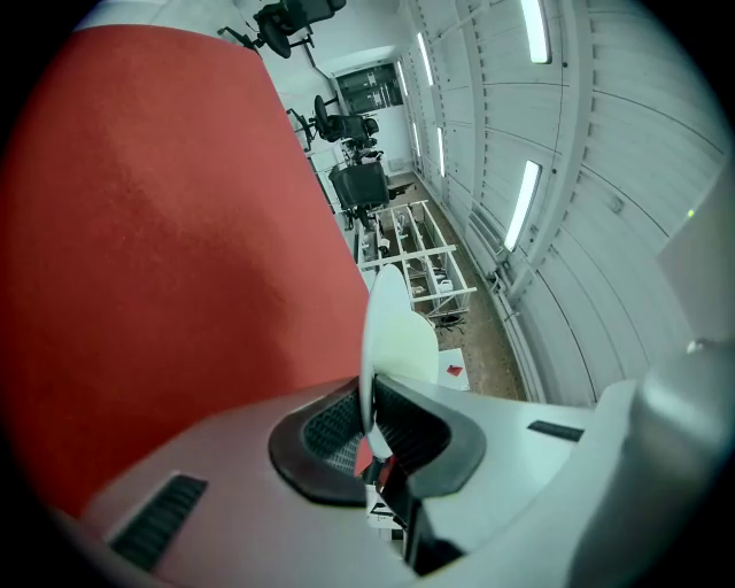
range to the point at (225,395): 10.5 centimetres
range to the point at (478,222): 260.0 centimetres
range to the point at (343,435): 7.8 centimetres
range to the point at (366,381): 9.1 centimetres
